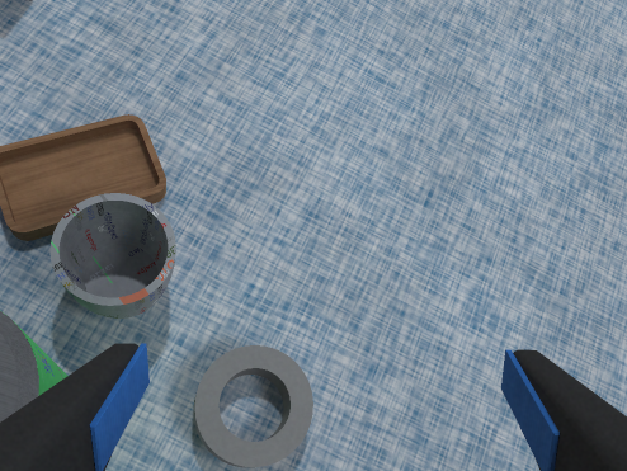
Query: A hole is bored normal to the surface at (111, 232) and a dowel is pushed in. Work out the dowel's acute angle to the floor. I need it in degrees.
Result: 10
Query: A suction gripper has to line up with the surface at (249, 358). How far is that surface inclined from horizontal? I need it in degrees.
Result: 0
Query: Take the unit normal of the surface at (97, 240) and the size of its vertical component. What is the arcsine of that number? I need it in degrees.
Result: 10
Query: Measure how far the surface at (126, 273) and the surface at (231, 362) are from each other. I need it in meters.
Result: 0.069
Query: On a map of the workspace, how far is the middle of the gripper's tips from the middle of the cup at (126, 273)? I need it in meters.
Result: 0.091
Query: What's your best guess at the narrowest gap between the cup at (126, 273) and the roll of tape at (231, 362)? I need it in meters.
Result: 0.038
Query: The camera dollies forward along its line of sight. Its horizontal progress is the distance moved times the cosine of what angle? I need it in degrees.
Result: 66
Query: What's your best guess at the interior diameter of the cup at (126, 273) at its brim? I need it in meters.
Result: 0.043
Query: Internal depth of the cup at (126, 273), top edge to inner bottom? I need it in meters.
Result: 0.042
